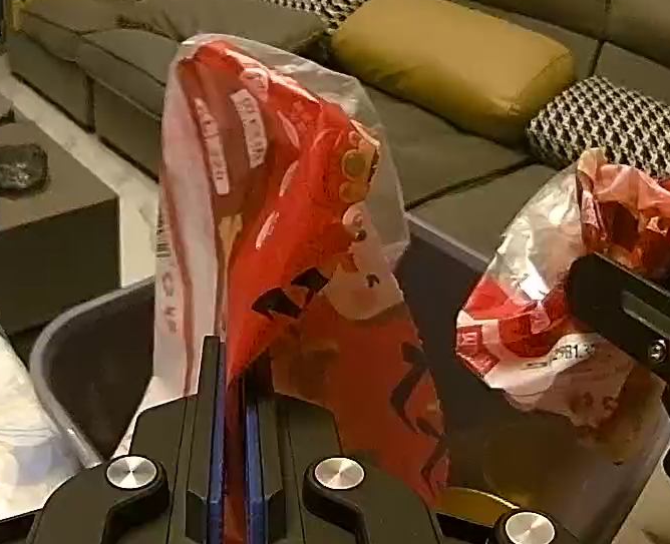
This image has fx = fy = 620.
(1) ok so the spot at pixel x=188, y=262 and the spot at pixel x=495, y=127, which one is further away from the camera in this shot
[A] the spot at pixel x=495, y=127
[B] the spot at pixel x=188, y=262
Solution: A
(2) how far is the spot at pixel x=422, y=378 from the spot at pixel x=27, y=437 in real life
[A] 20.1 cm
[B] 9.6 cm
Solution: A
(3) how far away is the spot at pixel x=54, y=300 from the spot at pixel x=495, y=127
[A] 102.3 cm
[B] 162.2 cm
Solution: A
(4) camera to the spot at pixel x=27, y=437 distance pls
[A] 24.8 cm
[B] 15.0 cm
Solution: A
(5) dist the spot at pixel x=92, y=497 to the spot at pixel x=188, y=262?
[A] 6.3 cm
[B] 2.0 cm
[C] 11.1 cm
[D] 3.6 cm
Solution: A
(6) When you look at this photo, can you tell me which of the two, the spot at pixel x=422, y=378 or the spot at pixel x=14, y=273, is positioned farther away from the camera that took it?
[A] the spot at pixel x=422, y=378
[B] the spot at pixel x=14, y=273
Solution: B
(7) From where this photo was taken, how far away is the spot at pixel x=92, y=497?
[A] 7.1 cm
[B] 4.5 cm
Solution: A
